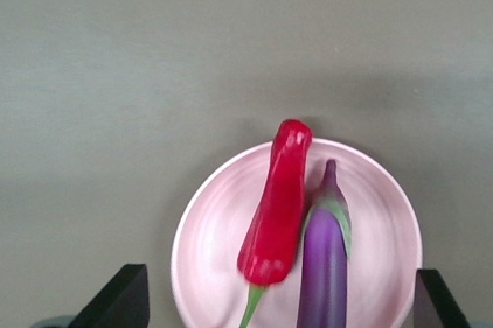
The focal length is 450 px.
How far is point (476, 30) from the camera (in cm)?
39.4
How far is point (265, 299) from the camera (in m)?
0.375
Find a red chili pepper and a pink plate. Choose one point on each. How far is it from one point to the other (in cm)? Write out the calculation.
Red chili pepper: pixel (266, 256), depth ≈ 34.1 cm
Pink plate: pixel (209, 288), depth ≈ 36.6 cm
Gap across the image ≈ 6.0 cm
Depth gap = 36.6 − 34.1 = 2.5 cm
Straight-line distance = √(gap across the image² + depth gap²) = √(6.0² + 2.5²) = 6.5 cm
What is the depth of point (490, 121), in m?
0.400
